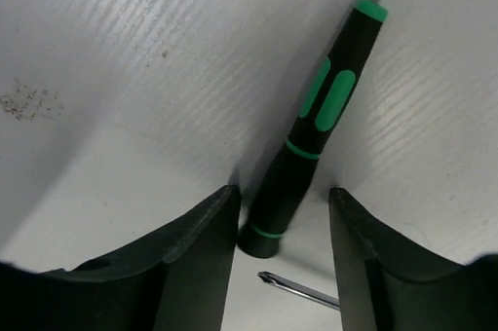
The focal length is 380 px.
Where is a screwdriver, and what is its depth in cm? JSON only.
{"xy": [286, 184], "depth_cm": 13.7}
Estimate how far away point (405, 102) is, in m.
0.127
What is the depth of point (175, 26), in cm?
11.4
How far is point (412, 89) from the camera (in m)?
0.124
